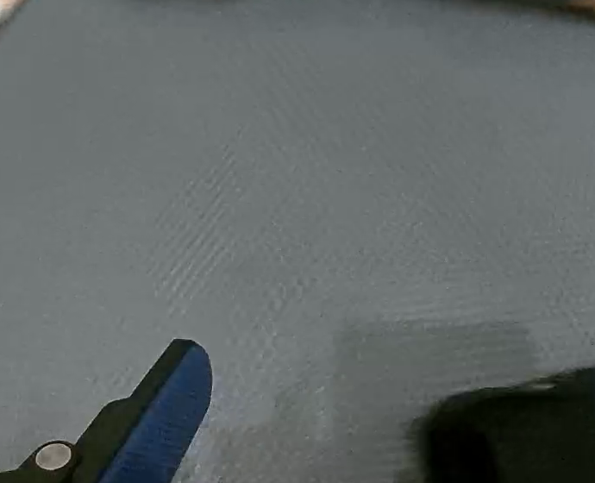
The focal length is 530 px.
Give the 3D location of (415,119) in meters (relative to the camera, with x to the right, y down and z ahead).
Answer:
(0.070, -0.074, 0.309)

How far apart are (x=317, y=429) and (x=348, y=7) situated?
30.8 centimetres

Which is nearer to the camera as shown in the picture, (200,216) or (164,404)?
(164,404)

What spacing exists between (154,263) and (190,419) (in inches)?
5.96

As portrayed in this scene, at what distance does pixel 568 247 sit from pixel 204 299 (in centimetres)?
18.8

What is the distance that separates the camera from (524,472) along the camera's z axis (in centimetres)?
18.4

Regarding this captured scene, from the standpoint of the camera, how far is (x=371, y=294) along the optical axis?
24.3 cm

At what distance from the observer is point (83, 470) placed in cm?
7.6

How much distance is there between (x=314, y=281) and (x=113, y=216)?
11.1cm

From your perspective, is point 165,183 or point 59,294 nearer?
point 59,294

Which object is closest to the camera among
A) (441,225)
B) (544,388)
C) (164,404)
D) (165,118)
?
(164,404)

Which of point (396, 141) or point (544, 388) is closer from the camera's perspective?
point (544, 388)

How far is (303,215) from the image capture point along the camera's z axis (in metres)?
0.269

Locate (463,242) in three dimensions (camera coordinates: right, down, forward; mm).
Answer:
(83, 1, 259)

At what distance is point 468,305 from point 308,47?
0.688ft

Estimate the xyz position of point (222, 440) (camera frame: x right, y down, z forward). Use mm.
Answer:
(-33, 80, 205)

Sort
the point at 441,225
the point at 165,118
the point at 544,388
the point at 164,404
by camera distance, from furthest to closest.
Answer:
the point at 165,118
the point at 441,225
the point at 544,388
the point at 164,404

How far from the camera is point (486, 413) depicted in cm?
20.4

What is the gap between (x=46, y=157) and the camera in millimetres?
290

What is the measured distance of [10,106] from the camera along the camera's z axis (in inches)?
12.40

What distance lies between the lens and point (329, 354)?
227 mm

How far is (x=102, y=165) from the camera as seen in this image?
28.6 cm

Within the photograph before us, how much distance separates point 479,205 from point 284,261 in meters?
0.109
